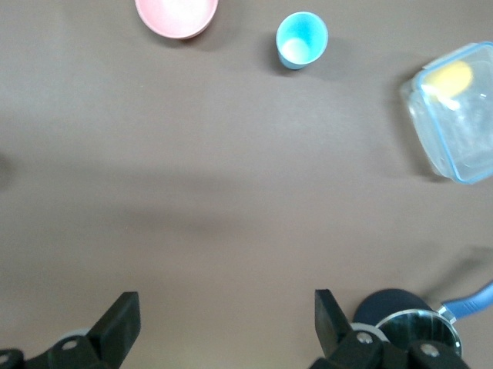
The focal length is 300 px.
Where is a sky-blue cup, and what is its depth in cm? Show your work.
Position in the image: (302, 38)
Edges: (278, 50), (326, 26)
Size in pixels = √((326 − 278)² + (50 − 26)²) = 54 px
Real size ≈ 9.4 cm
Depth = focal length × real size ÷ size in pixels = 300 × 9.4 ÷ 54 = 52.2 cm
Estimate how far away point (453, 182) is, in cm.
55.9
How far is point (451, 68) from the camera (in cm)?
48.0
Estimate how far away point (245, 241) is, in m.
0.590
